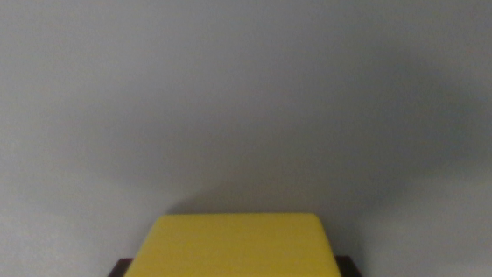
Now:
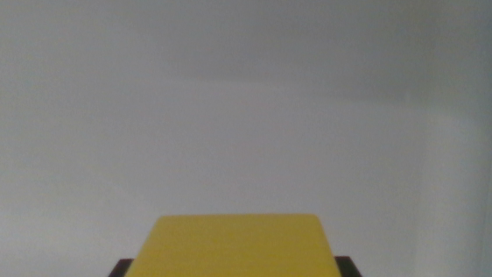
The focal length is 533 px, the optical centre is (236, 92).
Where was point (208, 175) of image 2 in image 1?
[185, 190]
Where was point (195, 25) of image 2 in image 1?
out of view
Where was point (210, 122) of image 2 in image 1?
[187, 88]
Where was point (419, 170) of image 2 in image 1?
out of view
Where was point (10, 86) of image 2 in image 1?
out of view
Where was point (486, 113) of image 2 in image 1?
out of view
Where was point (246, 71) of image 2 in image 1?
out of view
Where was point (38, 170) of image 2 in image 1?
out of view
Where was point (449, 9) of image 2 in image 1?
out of view
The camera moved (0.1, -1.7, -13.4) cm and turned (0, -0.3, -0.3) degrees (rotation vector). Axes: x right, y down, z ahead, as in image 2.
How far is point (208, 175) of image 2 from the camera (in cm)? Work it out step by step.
Same point in image 1: (185, 190)
Lens distortion: small
Corrected for the turn = (185, 190) rotated by (0, 0.3, 0.3) degrees = (187, 190)
Disparity in x = 187 - 208 = -21 px
Pixels from centre = 187 - 236 = -49 px
Depth = (focal length * move right - pixels from centre * move ahead) / disparity = (533 * 0.1 - (-49) * (-13.4)) / (-21) = (53.3 - 656.6) / (-21) = -603.3 / (-21) = 28.7 cm
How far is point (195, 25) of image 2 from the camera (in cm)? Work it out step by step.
Same point in image 1: out of view, so can't triangulate
Depth by eye ≈ 27.3 cm
